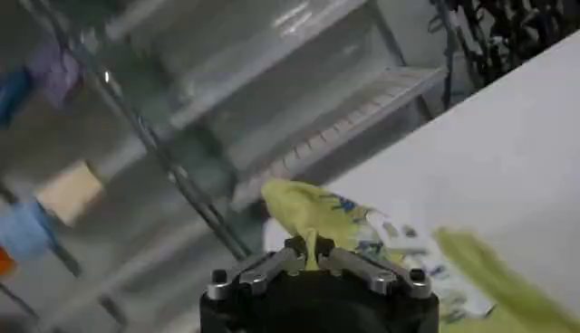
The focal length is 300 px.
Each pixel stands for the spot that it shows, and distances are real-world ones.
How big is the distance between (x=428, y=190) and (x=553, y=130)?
0.185 m

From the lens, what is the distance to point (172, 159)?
95.1cm

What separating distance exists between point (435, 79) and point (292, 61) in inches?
23.09

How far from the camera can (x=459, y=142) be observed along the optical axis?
503 mm

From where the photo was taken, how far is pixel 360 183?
552mm

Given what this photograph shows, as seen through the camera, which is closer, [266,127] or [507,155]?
[507,155]

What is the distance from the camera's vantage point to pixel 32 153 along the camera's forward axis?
1.089 m

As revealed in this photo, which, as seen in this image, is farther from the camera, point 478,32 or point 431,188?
point 478,32

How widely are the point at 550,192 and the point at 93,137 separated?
1244 mm

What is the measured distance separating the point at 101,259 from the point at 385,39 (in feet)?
5.071

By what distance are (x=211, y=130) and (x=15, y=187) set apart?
769mm

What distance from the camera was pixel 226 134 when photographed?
54.73 inches

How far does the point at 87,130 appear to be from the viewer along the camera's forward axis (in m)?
1.058

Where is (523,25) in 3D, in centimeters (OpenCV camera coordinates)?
(85.4, -51.3, 107.8)

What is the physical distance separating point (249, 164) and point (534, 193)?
889mm

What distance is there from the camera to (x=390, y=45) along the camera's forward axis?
4.212 ft

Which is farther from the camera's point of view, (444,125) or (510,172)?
(444,125)

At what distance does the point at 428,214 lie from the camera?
0.410 m

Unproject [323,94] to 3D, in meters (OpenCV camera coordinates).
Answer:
(0.156, -0.324, 1.340)

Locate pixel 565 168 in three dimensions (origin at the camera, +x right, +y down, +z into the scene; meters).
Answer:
(0.335, 0.002, 0.358)

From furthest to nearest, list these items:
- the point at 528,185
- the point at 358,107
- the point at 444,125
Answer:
the point at 358,107
the point at 444,125
the point at 528,185

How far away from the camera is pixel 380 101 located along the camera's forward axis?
1010 millimetres

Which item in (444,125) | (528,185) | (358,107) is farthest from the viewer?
(358,107)
